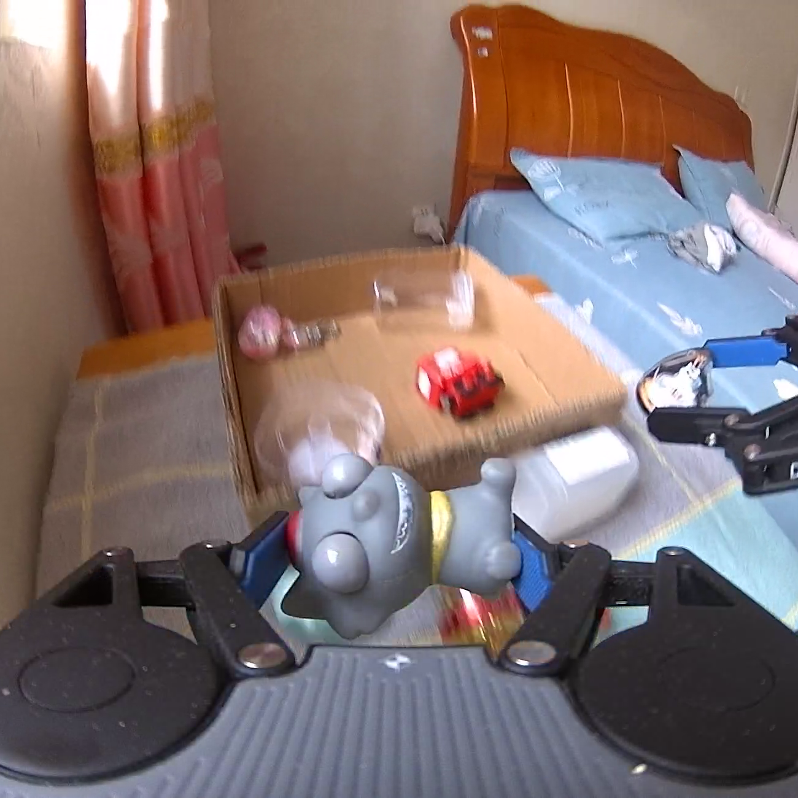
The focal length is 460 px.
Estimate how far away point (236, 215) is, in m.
1.195
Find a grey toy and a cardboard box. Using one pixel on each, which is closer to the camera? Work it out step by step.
Grey toy: pixel (369, 538), depth ≈ 11.4 cm
Cardboard box: pixel (376, 356), depth ≈ 39.8 cm
Comparison: 11.4 < 39.8
Closer: grey toy
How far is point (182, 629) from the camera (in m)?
0.215
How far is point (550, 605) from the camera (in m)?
0.074
